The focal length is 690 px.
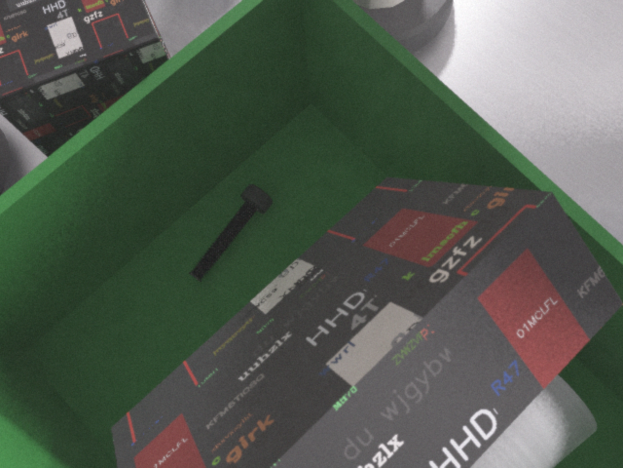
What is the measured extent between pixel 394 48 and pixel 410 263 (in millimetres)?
144

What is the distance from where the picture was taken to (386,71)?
0.399m

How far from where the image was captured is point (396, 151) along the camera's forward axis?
0.481 metres

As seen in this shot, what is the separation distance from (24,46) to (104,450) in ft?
0.892

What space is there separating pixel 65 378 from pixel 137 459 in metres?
0.215

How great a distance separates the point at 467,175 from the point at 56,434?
29.6cm

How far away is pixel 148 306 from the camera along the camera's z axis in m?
0.516

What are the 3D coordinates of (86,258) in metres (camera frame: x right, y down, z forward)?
(-0.150, 0.017, 0.470)

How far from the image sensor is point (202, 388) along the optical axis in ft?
1.078

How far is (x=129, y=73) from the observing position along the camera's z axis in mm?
396

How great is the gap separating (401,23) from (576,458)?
0.344m

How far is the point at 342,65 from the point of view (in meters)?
0.447

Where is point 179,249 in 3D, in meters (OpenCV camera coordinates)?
(-0.099, 0.011, 0.527)

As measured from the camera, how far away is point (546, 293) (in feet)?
0.876

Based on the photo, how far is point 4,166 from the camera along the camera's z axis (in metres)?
0.540

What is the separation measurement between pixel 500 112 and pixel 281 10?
0.221 meters

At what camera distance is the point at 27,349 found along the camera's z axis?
510 millimetres

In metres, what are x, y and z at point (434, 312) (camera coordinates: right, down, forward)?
(0.045, 0.029, 0.251)
